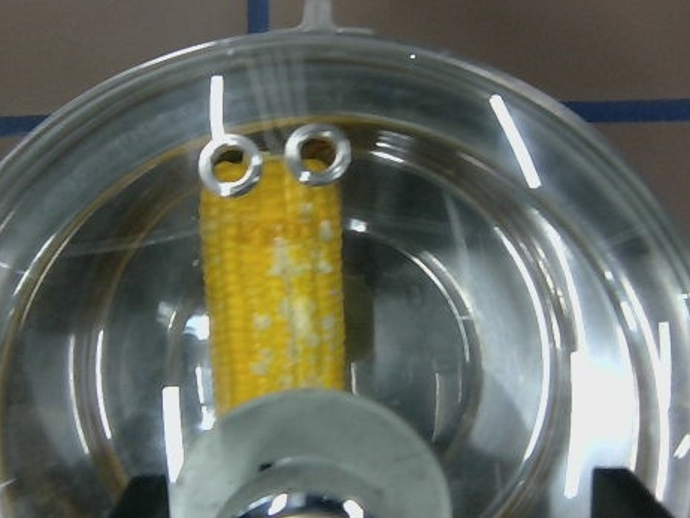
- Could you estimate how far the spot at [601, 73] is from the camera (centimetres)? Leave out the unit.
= 32.2
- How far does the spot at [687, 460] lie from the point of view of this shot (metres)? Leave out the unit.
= 0.222
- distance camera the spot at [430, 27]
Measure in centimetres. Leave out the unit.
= 31.8
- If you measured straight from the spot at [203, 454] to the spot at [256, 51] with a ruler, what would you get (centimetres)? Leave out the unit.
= 11.4
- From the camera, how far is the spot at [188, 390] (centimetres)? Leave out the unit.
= 30.2
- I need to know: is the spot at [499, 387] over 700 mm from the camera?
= No
